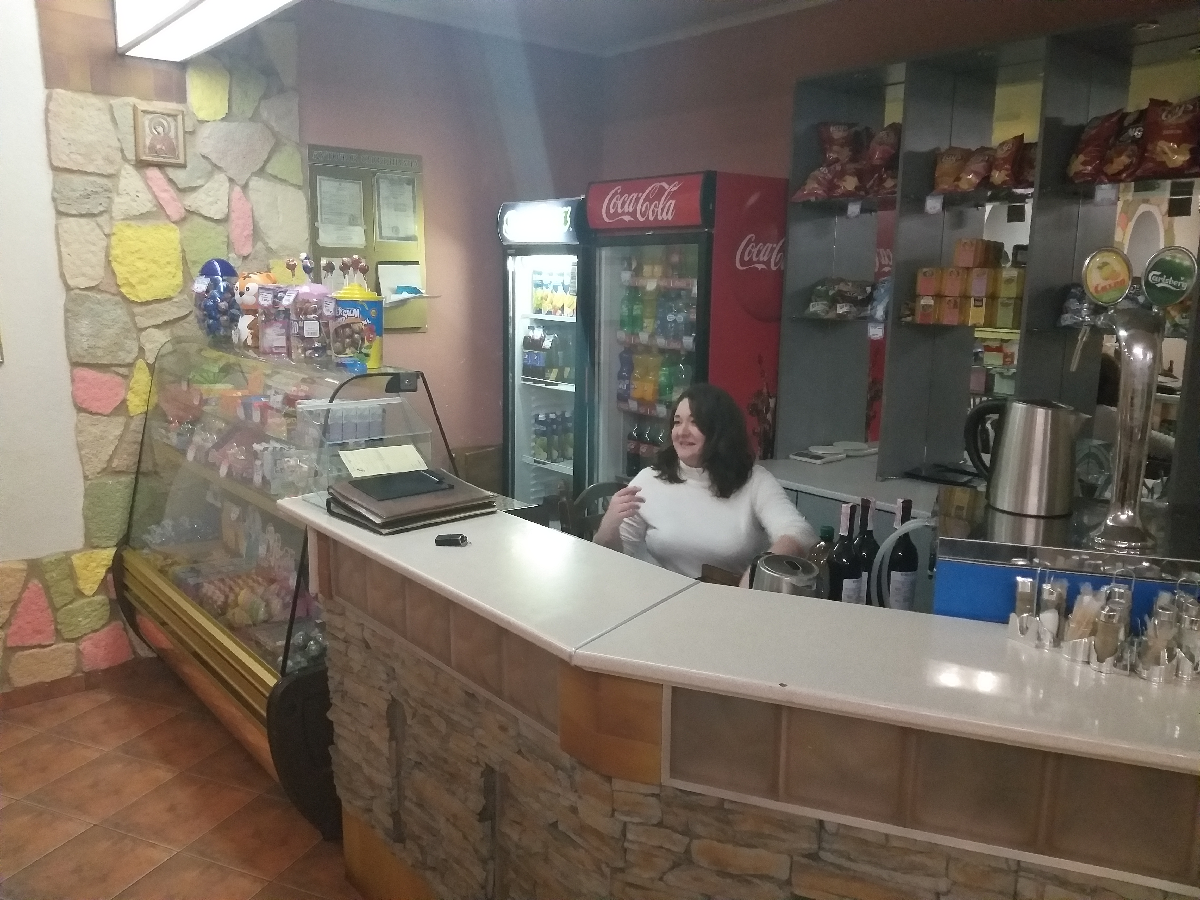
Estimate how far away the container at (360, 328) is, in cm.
278.0
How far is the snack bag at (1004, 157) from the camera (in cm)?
302.9
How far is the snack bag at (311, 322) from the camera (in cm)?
296.6
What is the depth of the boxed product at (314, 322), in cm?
296.6
